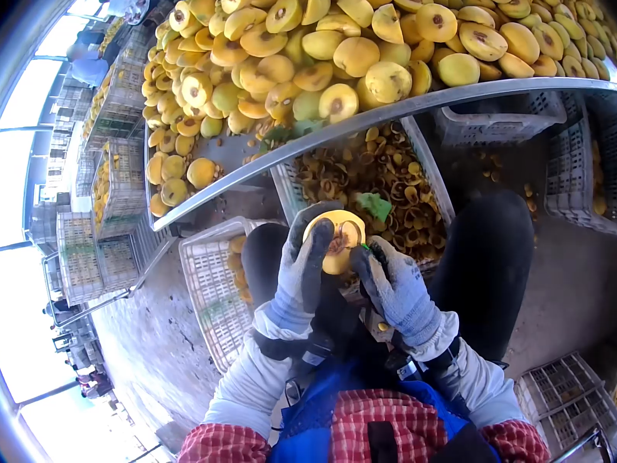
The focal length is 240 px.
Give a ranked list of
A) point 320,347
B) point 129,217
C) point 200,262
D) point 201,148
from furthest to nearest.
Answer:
1. point 129,217
2. point 200,262
3. point 201,148
4. point 320,347

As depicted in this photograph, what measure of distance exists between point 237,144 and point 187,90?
169 millimetres

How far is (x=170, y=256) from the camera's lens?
51.21 inches

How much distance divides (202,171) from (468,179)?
2.390 feet

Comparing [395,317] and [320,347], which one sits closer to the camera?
[395,317]

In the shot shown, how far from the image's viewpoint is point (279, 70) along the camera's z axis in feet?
1.04

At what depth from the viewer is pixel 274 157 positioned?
1.180 ft

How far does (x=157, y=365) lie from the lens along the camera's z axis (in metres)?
1.65

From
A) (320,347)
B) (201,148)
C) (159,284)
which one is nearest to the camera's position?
(320,347)

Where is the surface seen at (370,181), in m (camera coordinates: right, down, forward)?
(0.157, -0.128, 0.581)

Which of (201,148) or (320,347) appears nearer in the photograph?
(320,347)

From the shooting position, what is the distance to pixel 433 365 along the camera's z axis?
229 mm

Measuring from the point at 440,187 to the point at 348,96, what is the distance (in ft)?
0.83

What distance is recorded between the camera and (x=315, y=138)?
0.33 metres

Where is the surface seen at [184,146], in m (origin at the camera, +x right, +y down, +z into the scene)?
(-0.323, -0.219, 0.522)

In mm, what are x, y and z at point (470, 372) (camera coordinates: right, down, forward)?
(203, 179, 208)

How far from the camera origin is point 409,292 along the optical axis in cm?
23.1

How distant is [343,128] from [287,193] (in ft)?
0.95

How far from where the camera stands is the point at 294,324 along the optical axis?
269 millimetres

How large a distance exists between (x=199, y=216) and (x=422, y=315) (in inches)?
43.79

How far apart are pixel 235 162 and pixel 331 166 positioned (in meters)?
0.24

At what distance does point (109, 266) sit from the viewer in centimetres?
103.0
